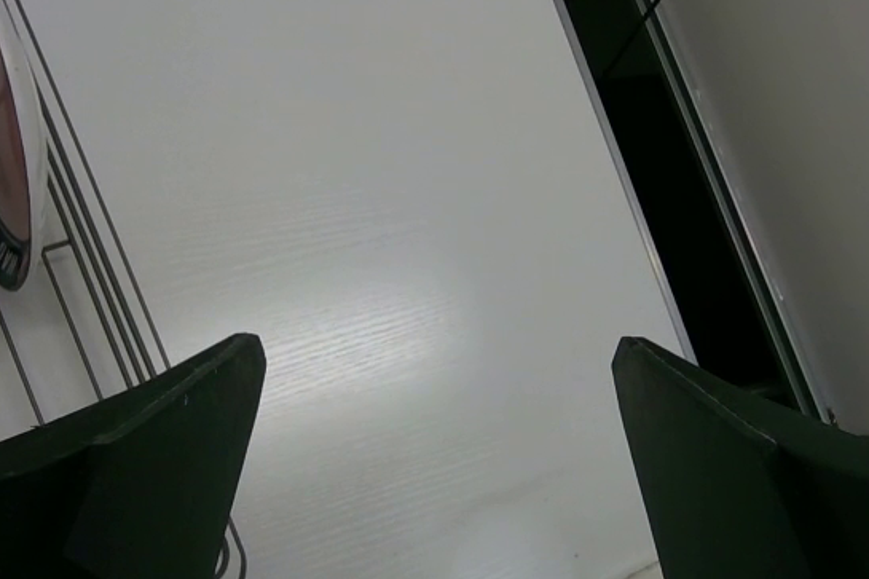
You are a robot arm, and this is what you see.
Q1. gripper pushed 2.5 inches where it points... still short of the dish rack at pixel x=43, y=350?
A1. yep

